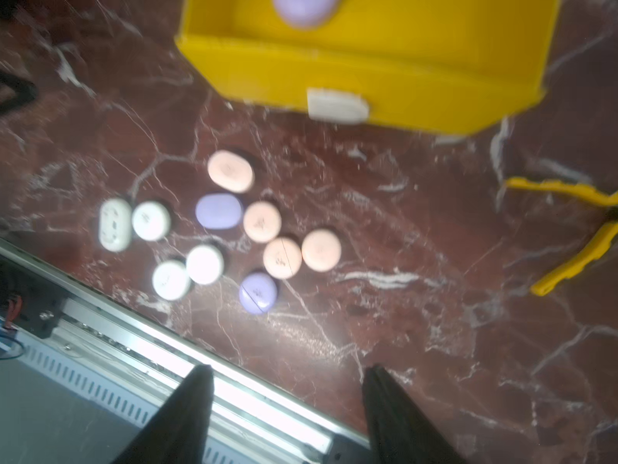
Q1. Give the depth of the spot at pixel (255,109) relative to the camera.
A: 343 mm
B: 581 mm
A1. A

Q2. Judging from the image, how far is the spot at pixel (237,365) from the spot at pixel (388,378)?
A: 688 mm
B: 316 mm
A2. B

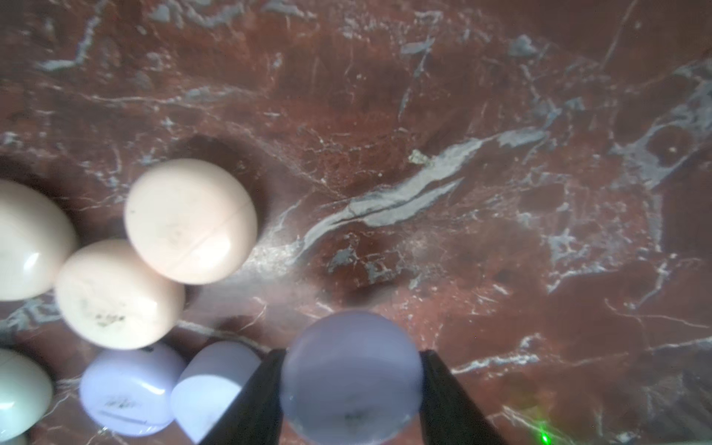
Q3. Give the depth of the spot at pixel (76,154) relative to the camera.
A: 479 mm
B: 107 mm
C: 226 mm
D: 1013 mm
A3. B

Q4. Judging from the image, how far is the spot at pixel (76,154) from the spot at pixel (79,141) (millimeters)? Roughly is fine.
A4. 6 mm

